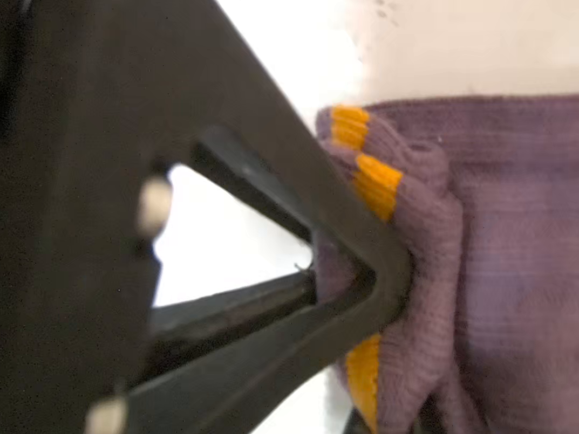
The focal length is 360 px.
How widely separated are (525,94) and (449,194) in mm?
31

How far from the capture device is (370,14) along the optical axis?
10.0 centimetres

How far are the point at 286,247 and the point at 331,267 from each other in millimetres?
43

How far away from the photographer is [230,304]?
0.265 ft

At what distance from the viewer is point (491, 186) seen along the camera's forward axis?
8.3 centimetres

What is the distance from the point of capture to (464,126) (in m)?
0.085

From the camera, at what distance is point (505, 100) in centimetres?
8.0

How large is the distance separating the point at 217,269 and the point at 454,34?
0.104 meters

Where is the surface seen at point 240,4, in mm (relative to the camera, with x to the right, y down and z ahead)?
(-14, -64, 123)

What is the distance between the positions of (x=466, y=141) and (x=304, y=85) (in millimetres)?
53

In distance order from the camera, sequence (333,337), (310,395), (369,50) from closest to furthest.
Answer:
(333,337) → (369,50) → (310,395)

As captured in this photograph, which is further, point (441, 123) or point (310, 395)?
point (310, 395)

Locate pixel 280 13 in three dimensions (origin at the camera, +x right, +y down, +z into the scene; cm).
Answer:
(-0.2, -5.9, 11.6)

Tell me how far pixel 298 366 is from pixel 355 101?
71 millimetres

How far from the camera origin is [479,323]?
8.4 centimetres

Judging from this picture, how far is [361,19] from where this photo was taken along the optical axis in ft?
0.333

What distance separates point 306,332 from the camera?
2.62 inches

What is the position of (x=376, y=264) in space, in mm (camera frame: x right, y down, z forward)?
(19, 9, 74)

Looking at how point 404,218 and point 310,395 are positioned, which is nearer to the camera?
point 404,218

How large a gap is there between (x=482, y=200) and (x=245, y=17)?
0.303 ft

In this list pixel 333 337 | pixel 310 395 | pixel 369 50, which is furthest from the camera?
pixel 310 395

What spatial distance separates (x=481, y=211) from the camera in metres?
0.084

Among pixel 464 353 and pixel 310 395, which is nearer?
pixel 464 353
